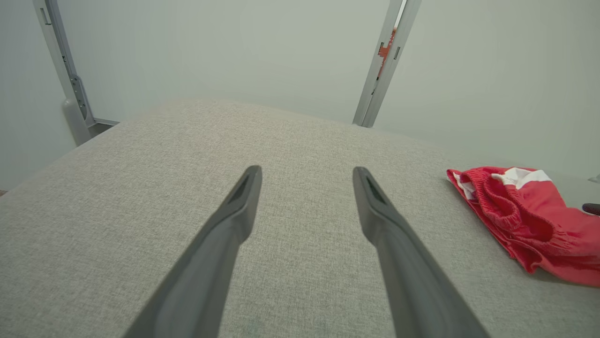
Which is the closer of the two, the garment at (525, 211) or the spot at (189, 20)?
garment at (525, 211)

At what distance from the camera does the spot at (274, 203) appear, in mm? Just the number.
240

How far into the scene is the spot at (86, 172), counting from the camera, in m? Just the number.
0.242

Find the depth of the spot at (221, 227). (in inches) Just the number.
2.8

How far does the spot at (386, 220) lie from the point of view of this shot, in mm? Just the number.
74

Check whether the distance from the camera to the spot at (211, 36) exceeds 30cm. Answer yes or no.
yes

